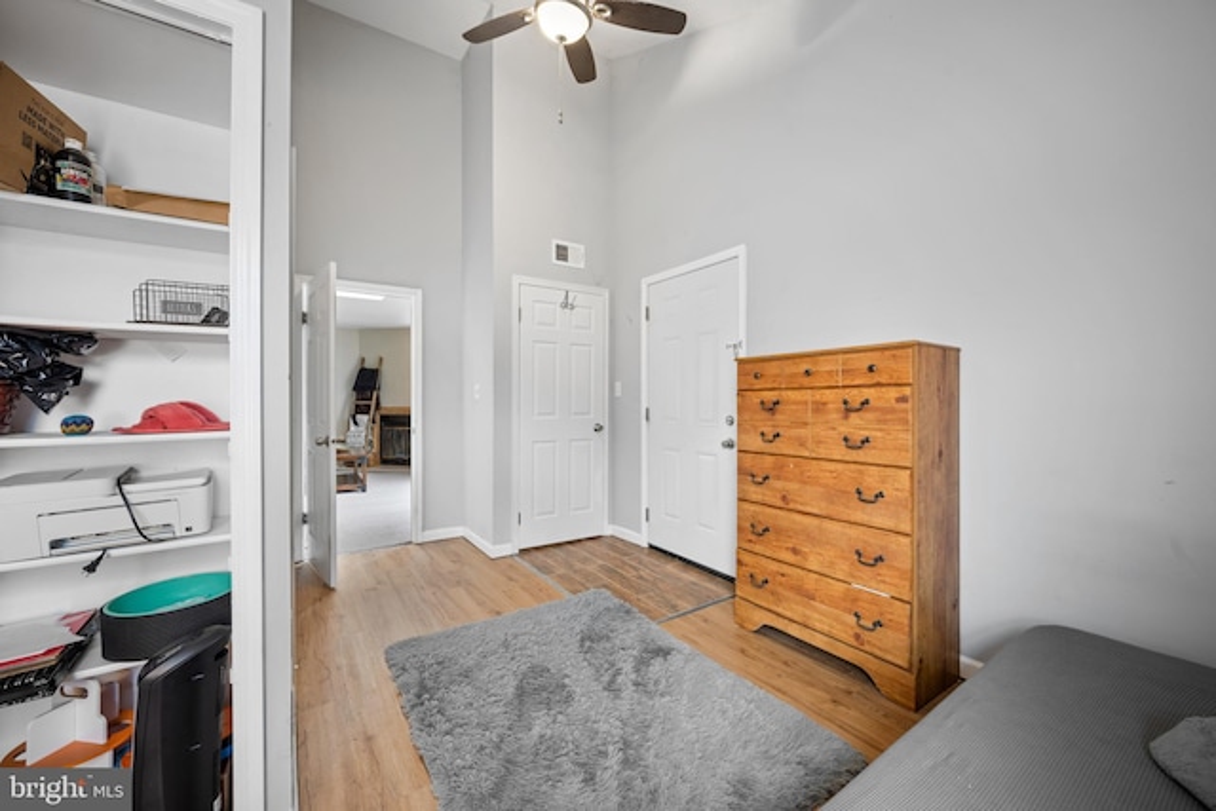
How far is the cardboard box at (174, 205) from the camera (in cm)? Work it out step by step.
Opposite edges: (105, 196), (229, 214)
Actual size ≈ 38.1 cm
Size in the image = sqrt((229 - 105)^2 + (214 - 196)^2) = 125 px
Focal length ≈ 470 px
Distance from the camera = focal length * actual size / size in the image = 470 * 38.1 / 125 = 143.3 cm
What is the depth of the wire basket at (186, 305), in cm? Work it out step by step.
Opposite edges: (131, 301), (229, 306)
Actual size ≈ 32.3 cm
Size in the image = sqrt((229 - 131)^2 + (306 - 301)^2) = 98 px
Distance from the camera = focal length * actual size / size in the image = 470 * 32.3 / 98 = 154.9 cm
